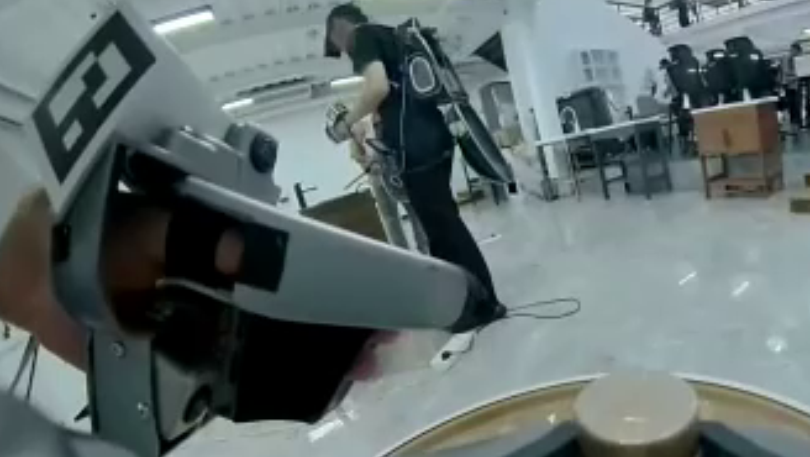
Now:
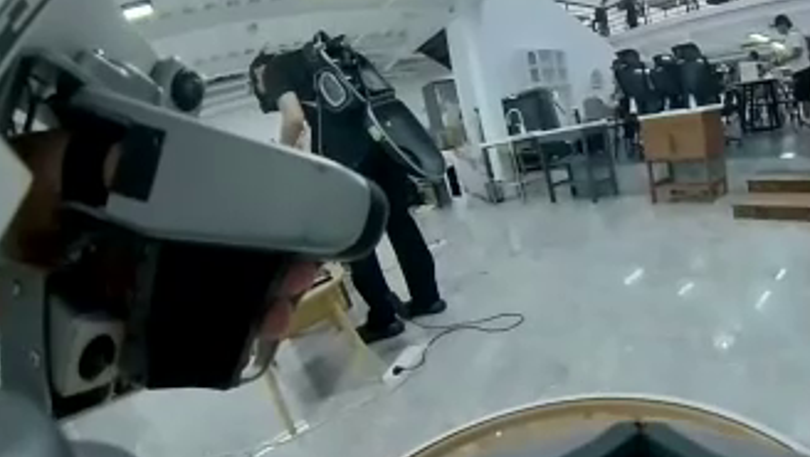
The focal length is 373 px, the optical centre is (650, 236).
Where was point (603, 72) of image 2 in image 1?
[656, 71]
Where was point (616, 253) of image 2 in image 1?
[669, 248]
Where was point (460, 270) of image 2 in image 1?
[513, 263]
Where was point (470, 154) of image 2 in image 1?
[525, 152]
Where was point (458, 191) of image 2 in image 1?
[514, 189]
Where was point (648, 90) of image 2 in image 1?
[701, 86]
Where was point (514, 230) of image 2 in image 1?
[568, 226]
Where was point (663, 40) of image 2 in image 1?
[715, 37]
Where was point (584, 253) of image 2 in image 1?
[636, 247]
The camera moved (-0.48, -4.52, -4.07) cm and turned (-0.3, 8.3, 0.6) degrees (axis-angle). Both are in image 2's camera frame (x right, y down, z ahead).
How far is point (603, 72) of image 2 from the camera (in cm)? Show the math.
In image 1: (656, 71)
Lens distortion: small
Corrected for the turn = (656, 71) rotated by (0.3, -8.3, -0.6) degrees = (600, 67)
Parallax in y = 67 − 72 = -5 px, too small to triangulate
Depth by eye ≈ 499.6 cm
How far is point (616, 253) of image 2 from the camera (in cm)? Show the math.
In image 1: (669, 248)
Lens distortion: small
Corrected for the turn = (669, 248) rotated by (0.3, -8.3, -0.6) degrees = (615, 246)
Parallax in y = 246 − 253 = -7 px, too small to triangulate
Depth by eye ≈ 222.9 cm
